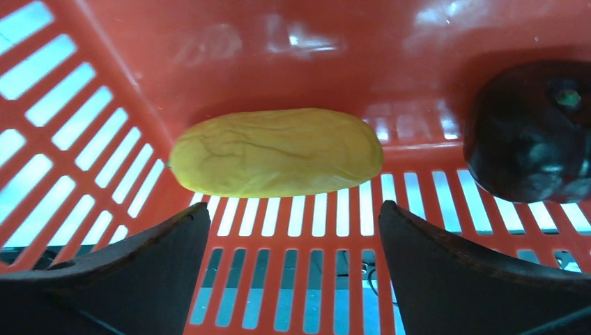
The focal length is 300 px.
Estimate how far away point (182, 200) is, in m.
0.206
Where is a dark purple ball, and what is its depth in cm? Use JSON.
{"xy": [530, 133], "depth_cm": 11.3}
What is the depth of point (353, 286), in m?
0.150
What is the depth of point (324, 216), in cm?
17.9
